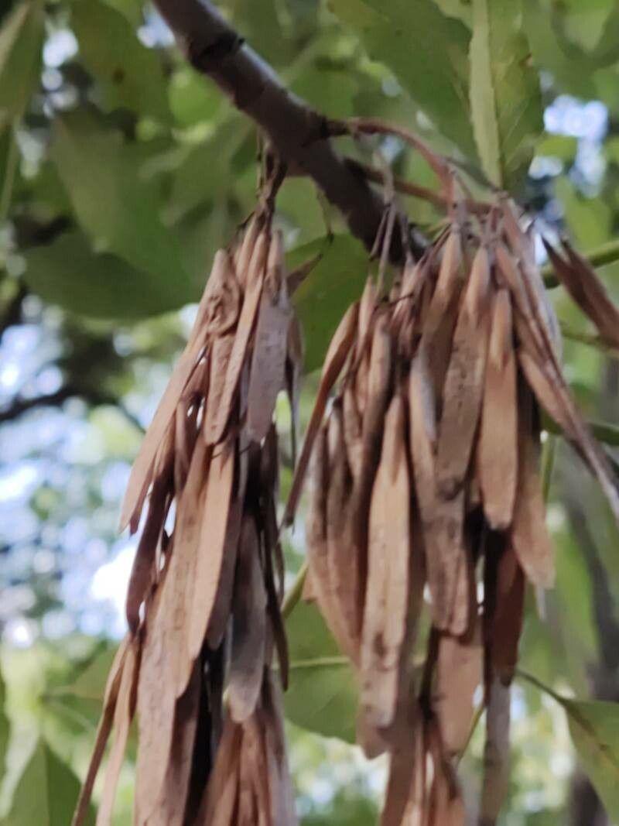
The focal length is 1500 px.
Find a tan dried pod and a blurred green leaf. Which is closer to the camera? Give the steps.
Tan dried pod: pixel (388, 574), depth ≈ 14.9 cm
Blurred green leaf: pixel (116, 200), depth ≈ 25.5 cm
Depths: 14.9 < 25.5
Answer: tan dried pod
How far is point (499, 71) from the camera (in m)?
0.19
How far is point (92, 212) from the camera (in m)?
0.26
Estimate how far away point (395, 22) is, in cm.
20.5
